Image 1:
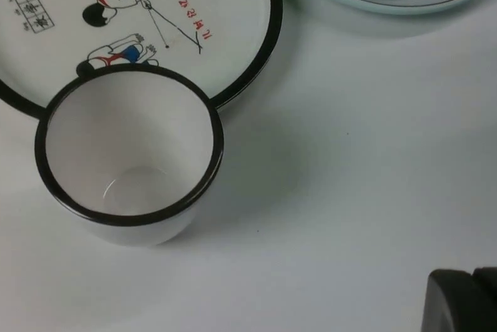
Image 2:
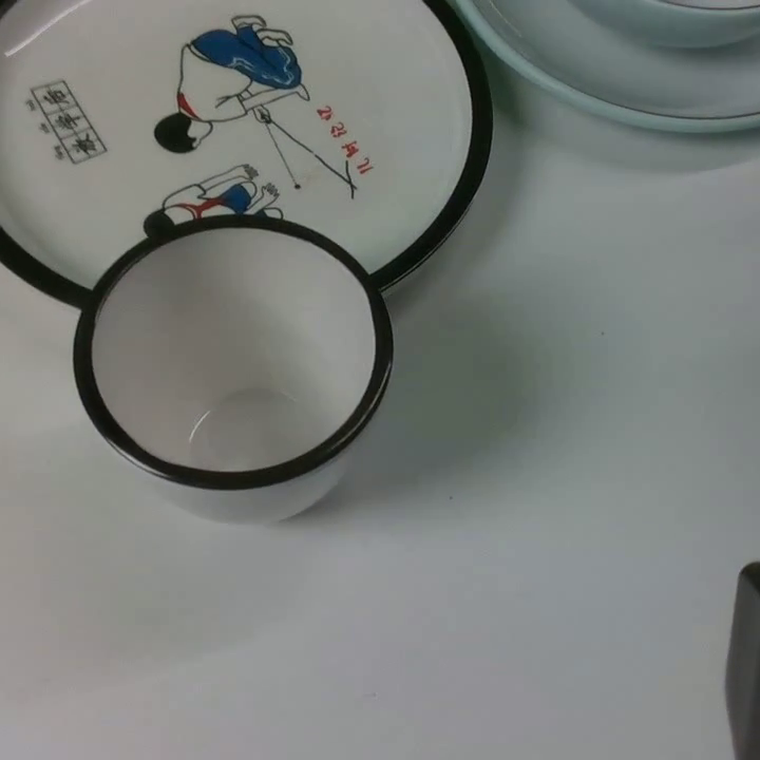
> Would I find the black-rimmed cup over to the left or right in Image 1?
left
